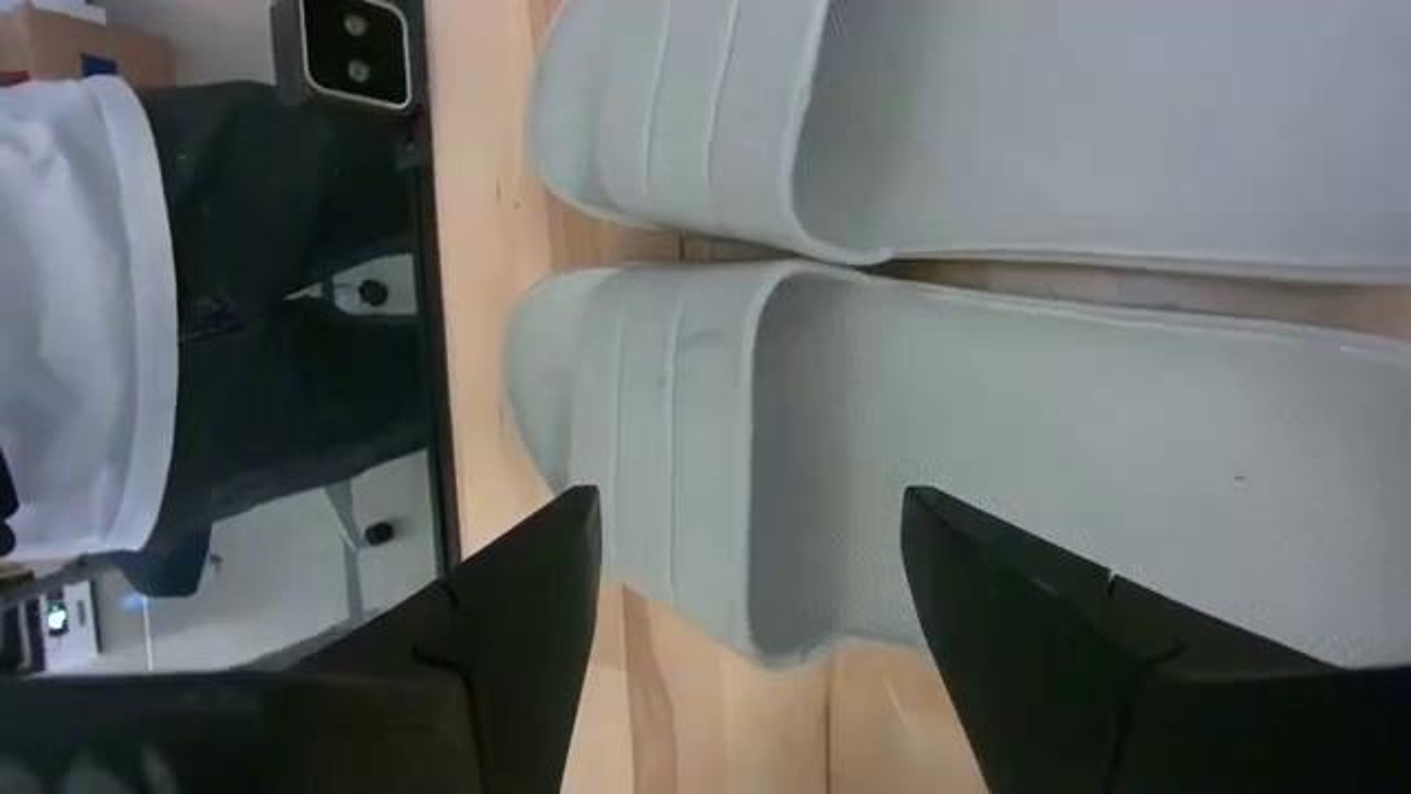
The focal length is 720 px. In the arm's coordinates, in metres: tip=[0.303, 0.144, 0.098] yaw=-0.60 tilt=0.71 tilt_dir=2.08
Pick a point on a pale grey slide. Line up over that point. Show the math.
Pale grey slide: at (1149, 133)
Spot straight below the gripper: (961, 446)
Offset right in the picture ~ 0.039 m
Offset up in the picture ~ 0.069 m
Picture right, in the arm's axes = (cos(yaw), sin(yaw)) = (cos(-0.60), sin(-0.60)) = (0.825, -0.565)
Picture up, in the arm's axes = (-sin(yaw), cos(yaw)) = (0.565, 0.825)
Move = offset right * picture right + offset up * picture up = 0.039 * (0.825, -0.565) + 0.069 * (0.565, 0.825) = (0.071, 0.035) m
New position = tip + move = (0.303, 0.144) + (0.071, 0.035) = (0.374, 0.179) m
Length of the move = sqrt(0.071**2 + 0.035**2) = 0.079 m
Lined up before moving (within 0.02 m)? 0.079 >= 0.02, so no
